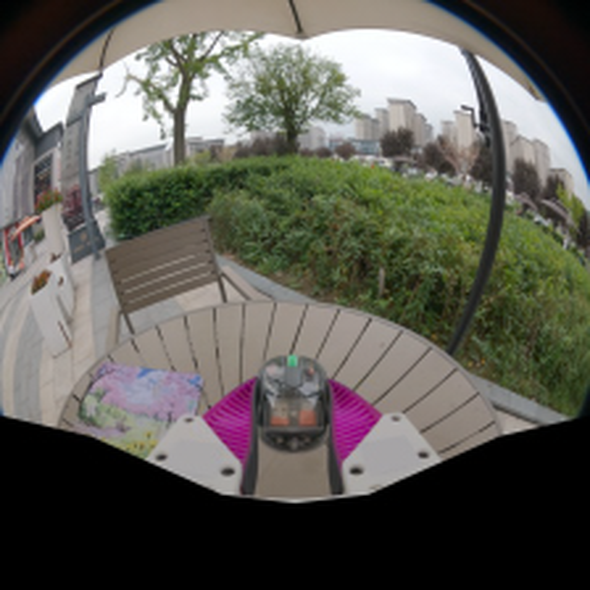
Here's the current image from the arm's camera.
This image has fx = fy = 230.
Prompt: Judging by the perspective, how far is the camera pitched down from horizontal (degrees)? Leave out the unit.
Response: 33

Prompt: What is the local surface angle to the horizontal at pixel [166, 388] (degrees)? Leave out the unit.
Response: 1

